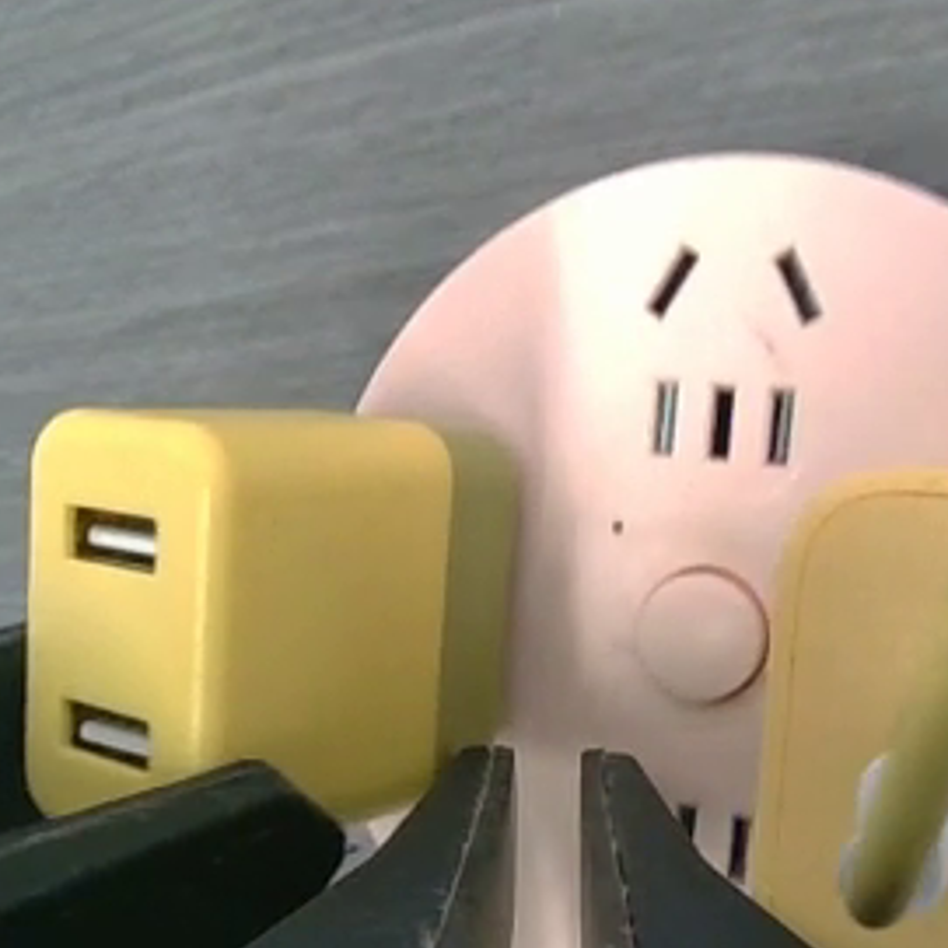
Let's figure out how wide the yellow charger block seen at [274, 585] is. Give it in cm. Around 3.0 cm, I'd say.
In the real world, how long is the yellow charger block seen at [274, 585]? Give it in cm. Somewhere around 4.9 cm.
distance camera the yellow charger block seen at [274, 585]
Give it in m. Maybe 0.118 m.
